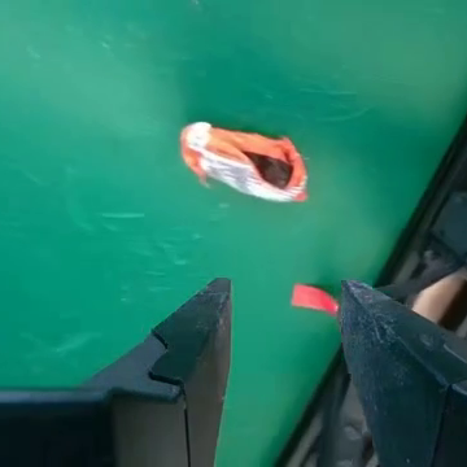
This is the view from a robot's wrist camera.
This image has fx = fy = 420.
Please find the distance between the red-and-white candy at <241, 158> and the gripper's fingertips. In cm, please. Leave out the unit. 12.3
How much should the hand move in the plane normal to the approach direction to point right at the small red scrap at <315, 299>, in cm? right by 2.7, down by 8.1
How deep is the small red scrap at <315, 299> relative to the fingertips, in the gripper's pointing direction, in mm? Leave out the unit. 146
